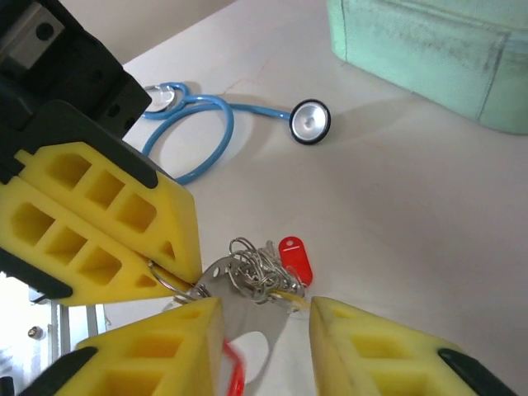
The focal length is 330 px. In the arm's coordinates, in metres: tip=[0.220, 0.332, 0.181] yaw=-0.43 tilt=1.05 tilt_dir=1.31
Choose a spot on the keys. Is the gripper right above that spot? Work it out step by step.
Keys: at (257, 271)
Where the gripper would land: (329, 366)
Gap right in the picture ≈ -0.011 m
Gap up in the picture ≈ 0.022 m
Picture right, in the arm's axes = (cos(yaw), sin(yaw)) = (cos(-0.43), sin(-0.43)) = (0.909, -0.417)
Picture up, in the arm's axes = (-sin(yaw), cos(yaw)) = (0.417, 0.909)
Move = gap right × picture right + gap up × picture up = -0.011 × (0.909, -0.417) + 0.022 × (0.417, 0.909) = (-0.001, 0.025) m
New position = tip + move = (0.220, 0.332) + (-0.001, 0.025) = (0.219, 0.357) m
Distance to move = √((-0.001)² + 0.025²) = 0.025 m
Lined up (within 0.02 m)? 0.025 ≥ 0.02, so no
